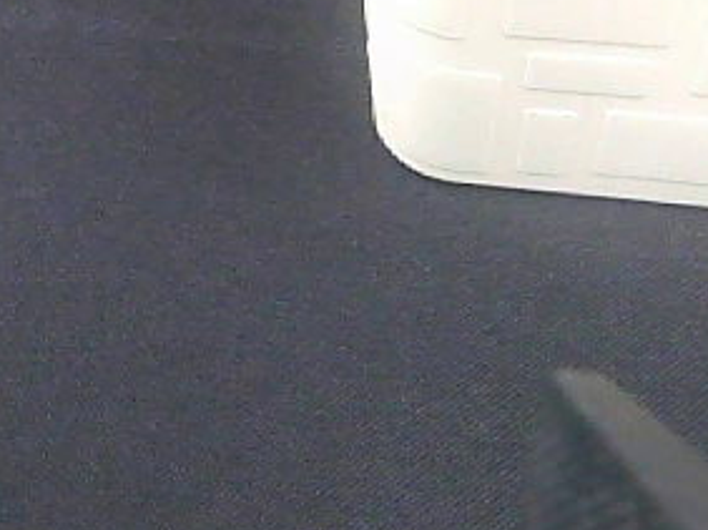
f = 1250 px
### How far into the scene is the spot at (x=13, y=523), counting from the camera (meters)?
0.380 m.

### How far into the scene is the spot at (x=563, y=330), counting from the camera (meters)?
0.423 m.

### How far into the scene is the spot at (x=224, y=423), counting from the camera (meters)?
0.400 m.

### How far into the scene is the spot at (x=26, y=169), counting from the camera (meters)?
0.454 m.

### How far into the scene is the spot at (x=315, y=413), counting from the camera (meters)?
0.403 m.

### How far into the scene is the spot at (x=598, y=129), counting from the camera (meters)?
0.423 m.

